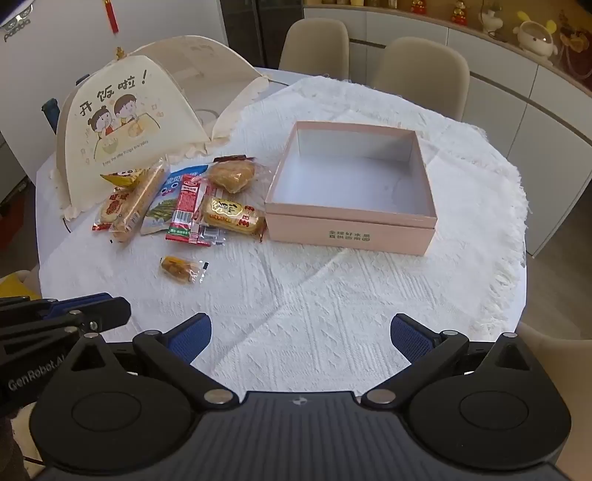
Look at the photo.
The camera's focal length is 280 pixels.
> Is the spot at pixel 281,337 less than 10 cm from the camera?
nope
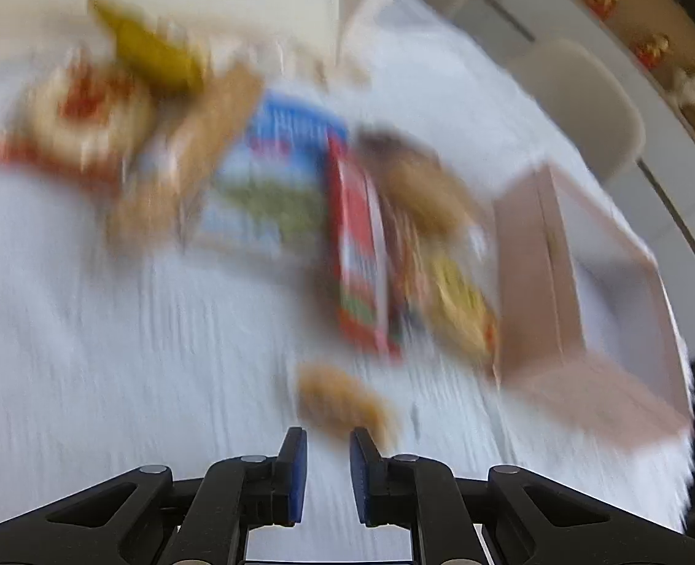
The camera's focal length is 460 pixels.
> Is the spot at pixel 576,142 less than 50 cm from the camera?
nope
